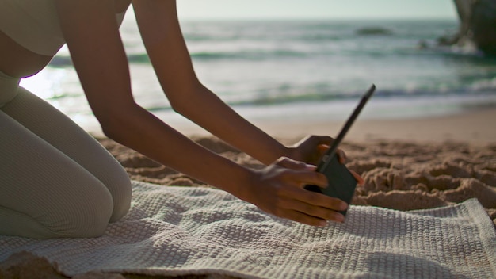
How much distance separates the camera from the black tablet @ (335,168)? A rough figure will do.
1.3 metres

